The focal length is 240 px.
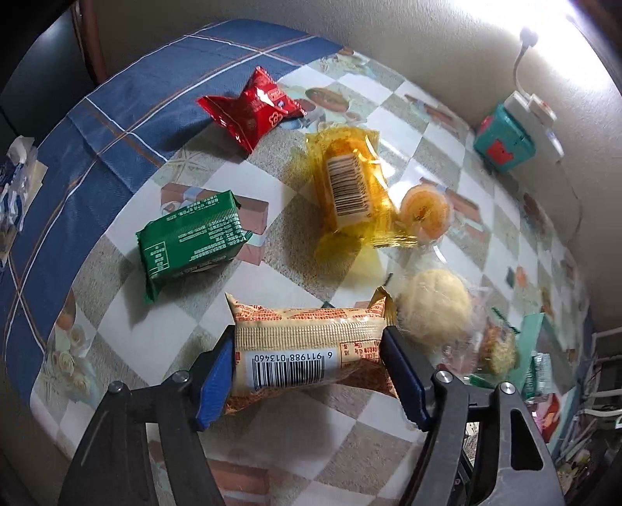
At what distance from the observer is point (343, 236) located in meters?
0.155

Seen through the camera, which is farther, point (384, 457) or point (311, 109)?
point (311, 109)

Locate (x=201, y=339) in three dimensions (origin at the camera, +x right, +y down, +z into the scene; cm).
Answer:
(-7.1, 4.7, 14.0)

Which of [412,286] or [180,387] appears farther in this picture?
[412,286]

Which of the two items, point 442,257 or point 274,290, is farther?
point 442,257

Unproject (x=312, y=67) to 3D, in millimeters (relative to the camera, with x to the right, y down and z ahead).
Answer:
(3, -268, 237)

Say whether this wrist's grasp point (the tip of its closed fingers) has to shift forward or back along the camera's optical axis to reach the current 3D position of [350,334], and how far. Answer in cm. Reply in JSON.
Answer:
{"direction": "back", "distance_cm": 3.0}

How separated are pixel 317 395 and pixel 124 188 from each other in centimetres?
22.4

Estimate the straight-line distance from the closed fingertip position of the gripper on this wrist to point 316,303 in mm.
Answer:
34

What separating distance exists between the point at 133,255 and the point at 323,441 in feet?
0.632

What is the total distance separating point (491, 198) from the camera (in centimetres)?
24.3

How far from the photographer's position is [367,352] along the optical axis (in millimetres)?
99

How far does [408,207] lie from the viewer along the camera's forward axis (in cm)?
18.6

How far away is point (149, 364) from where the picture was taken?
126 millimetres

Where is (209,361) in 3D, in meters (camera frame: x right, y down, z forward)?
(-0.038, 0.035, 0.079)

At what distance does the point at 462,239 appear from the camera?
20.8 cm

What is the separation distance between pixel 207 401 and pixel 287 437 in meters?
0.102

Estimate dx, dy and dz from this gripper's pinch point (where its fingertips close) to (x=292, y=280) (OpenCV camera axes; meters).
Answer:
(-0.012, -0.026, 0.032)

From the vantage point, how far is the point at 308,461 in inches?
5.13

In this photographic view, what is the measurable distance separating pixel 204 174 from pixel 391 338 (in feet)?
0.575

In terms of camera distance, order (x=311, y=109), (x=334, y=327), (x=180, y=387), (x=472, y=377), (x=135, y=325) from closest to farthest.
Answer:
(x=180, y=387)
(x=334, y=327)
(x=135, y=325)
(x=472, y=377)
(x=311, y=109)

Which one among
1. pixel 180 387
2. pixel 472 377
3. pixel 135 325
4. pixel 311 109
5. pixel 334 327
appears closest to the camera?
pixel 180 387

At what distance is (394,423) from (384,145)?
0.844ft

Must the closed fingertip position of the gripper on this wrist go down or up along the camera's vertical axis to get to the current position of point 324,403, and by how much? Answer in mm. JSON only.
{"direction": "down", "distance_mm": 58}

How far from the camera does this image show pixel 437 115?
26.8 centimetres

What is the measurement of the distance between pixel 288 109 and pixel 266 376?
199 millimetres

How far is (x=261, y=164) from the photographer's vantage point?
0.181m
